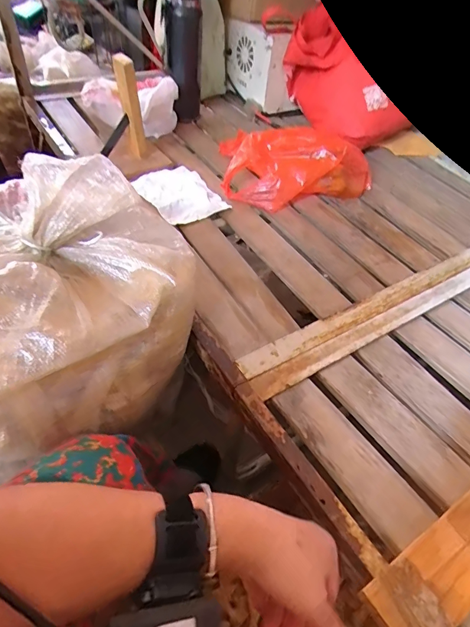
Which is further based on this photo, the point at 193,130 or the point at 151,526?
the point at 193,130

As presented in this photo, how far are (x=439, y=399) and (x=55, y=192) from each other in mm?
491

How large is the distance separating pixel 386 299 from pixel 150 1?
0.91 m

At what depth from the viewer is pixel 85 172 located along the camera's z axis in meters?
0.40

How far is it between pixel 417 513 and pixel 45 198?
47.3 centimetres

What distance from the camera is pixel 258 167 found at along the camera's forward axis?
75.8 cm

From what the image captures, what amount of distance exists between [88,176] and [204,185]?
366 millimetres

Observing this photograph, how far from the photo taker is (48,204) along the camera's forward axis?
391 mm

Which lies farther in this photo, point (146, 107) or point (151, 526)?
point (146, 107)

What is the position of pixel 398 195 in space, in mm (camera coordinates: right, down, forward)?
(332, -239, 819)

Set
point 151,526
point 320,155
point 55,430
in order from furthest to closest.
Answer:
point 320,155, point 55,430, point 151,526

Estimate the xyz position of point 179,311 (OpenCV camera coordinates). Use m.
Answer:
(-0.062, -0.002, 0.454)

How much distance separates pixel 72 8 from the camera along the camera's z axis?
176.9 centimetres

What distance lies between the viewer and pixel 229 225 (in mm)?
710

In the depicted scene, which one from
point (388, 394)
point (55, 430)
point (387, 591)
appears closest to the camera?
point (387, 591)

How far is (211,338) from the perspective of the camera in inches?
20.30

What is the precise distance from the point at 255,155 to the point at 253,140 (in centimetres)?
2.7

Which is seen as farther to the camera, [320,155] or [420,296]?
[320,155]

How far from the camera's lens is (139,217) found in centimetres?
49.1

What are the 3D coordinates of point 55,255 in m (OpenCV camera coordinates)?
(-0.189, -0.061, 0.429)

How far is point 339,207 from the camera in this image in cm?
77.6

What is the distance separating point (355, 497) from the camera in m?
0.41

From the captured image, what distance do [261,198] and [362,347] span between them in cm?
32.9
